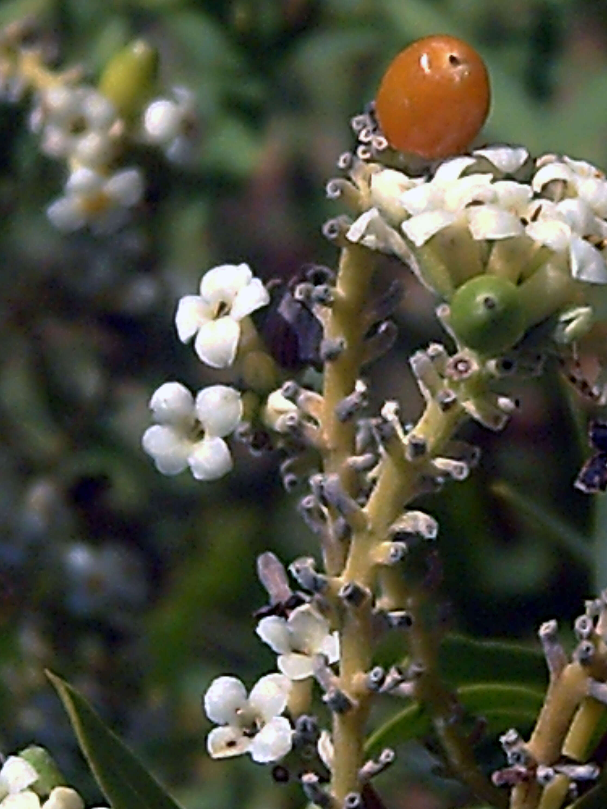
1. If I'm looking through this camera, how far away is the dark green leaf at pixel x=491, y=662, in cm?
20
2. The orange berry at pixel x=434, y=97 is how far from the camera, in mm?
174
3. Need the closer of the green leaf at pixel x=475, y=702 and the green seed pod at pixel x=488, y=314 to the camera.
green seed pod
